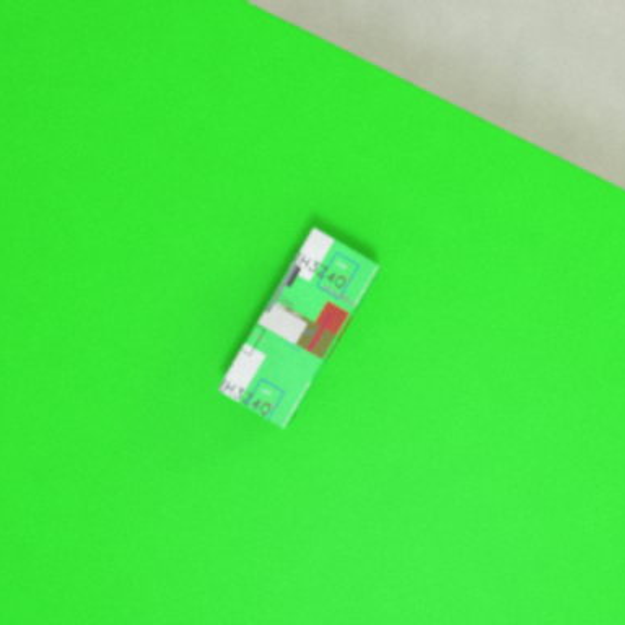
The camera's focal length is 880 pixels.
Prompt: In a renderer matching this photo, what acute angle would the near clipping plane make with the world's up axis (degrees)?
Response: About 84°

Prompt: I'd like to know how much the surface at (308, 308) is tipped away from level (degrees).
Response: About 0°

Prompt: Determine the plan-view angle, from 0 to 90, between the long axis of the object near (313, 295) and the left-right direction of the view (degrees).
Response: About 59°

